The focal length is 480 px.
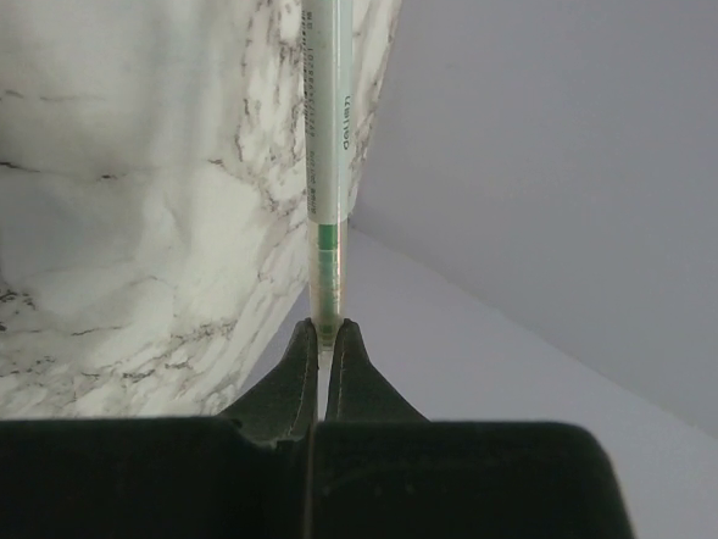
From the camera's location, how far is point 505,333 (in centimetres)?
57.8

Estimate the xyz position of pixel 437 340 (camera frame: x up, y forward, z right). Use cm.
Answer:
(-8.4, 56.6, 9.2)

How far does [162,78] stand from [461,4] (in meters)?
0.204

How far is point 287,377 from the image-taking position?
0.097m

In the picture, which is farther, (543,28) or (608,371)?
(608,371)

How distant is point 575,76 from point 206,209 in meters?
0.212

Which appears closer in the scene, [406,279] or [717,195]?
[717,195]

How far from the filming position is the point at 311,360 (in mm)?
107

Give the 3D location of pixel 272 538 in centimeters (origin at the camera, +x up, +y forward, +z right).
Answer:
(-3.1, 5.5, -1.0)

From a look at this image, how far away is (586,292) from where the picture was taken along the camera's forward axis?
0.438 metres

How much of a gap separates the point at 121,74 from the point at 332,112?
0.045 meters

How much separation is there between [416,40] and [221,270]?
0.184m

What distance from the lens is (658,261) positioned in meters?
0.352

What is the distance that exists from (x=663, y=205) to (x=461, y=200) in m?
0.158

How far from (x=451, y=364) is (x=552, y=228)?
229 mm

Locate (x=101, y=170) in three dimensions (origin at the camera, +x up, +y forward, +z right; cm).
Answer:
(2.3, 11.0, -6.0)

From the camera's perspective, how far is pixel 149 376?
214mm

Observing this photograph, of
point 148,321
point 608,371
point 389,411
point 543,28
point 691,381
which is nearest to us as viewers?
point 389,411

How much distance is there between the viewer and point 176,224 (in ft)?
0.523

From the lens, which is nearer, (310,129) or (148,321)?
(310,129)

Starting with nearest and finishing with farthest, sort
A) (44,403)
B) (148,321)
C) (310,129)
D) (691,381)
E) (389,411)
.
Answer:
(389,411), (310,129), (44,403), (148,321), (691,381)

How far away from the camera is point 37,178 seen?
93 millimetres

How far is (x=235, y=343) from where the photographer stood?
0.346 metres
